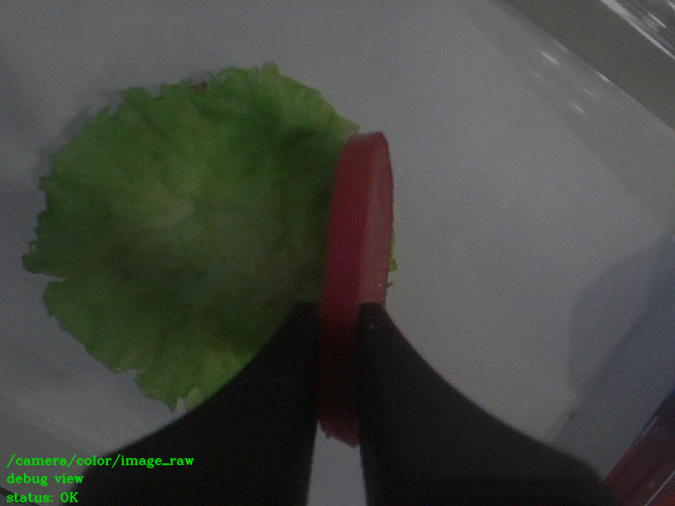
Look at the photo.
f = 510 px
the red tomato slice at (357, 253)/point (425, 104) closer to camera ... red tomato slice at (357, 253)
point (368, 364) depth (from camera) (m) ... 0.093
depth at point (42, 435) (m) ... 0.199
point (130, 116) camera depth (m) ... 0.160
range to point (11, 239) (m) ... 0.186
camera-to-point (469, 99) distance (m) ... 0.191
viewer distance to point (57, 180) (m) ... 0.163
